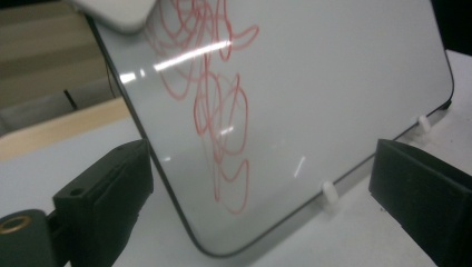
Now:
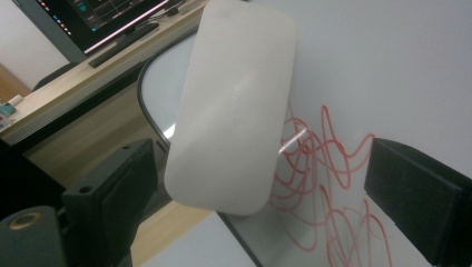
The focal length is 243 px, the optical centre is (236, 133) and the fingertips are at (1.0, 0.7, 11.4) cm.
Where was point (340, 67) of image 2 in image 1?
out of view
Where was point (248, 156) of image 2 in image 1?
out of view
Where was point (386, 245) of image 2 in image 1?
[246, 116]
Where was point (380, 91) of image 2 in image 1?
out of view
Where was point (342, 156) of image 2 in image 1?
[228, 33]
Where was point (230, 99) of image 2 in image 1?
out of view
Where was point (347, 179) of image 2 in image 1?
[227, 54]
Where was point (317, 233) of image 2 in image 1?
[189, 86]
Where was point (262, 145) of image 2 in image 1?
out of view
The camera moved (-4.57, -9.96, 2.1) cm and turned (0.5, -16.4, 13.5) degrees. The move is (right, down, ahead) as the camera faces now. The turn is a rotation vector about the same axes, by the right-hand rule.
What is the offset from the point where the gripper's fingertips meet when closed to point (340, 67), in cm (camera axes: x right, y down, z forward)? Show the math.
Match in image 1: out of view, so can't triangulate
Depth ≈ 18.0 cm
Right of the camera = (x - centre x) * depth / focal length = (340 - 236) * 18.0 / 243 = 7.7 cm
Down from the camera = (y - centre y) * depth / focal length = (67 - 133) * 18.0 / 243 = -4.9 cm
Offset = (right, down, depth) - fingertips = (7.7, -4.9, 18.0) - (1.0, 0.7, 11.4) = (6.7, -5.6, 6.6) cm
Would the fingertips close on that exact spot? no
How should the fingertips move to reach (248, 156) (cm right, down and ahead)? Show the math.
Match in image 1: out of view, so can't triangulate
Depth ≈ 15.8 cm
Right of the camera = (x - centre x) * depth / focal length = (248 - 236) * 15.8 / 243 = 0.8 cm
Down from the camera = (y - centre y) * depth / focal length = (156 - 133) * 15.8 / 243 = 1.5 cm
Offset = (right, down, depth) - fingertips = (0.8, 1.5, 15.8) - (1.0, 0.7, 11.4) = (-0.2, 0.8, 4.4) cm
Would the fingertips close on that exact spot? no
